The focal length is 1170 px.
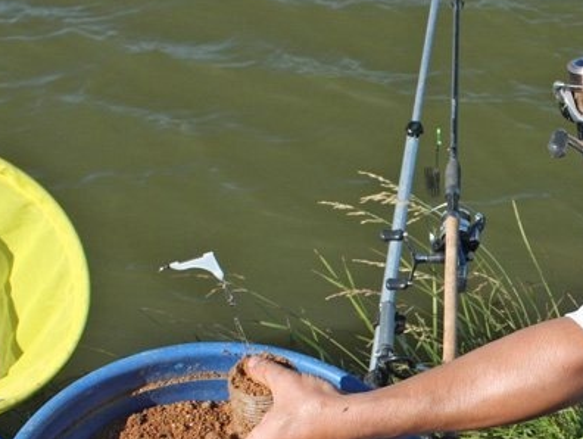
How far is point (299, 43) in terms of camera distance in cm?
653

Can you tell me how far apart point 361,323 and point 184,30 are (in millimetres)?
2316

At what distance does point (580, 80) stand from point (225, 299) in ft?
8.87

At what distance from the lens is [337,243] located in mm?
5487

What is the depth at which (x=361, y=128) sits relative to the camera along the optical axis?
6.04 meters

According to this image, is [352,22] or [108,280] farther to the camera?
[352,22]

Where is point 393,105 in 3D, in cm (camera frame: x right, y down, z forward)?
(54, -60, 617)

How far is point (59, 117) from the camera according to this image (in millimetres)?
6136

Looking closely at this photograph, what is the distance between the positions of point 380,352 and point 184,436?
26.9 inches

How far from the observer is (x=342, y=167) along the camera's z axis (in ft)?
19.2

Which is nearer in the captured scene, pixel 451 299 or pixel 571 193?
pixel 451 299

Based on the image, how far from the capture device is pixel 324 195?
5712mm

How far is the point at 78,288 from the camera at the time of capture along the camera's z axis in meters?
3.42

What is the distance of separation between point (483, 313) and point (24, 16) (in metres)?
3.65

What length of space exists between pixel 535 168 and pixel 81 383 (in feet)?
13.1

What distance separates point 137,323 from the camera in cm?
521

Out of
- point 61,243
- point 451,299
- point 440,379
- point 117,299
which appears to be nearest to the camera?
point 440,379

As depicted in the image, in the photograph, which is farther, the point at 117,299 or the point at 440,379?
the point at 117,299

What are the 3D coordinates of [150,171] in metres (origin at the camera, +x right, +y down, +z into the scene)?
(-0.68, -0.23, 5.87)

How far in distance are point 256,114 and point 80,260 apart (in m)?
2.79

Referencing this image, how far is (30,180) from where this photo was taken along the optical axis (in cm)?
361

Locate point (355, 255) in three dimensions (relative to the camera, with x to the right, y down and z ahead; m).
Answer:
(0.30, 0.17, 5.43)

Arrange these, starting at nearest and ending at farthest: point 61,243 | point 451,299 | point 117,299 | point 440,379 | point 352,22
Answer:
point 440,379, point 451,299, point 61,243, point 117,299, point 352,22
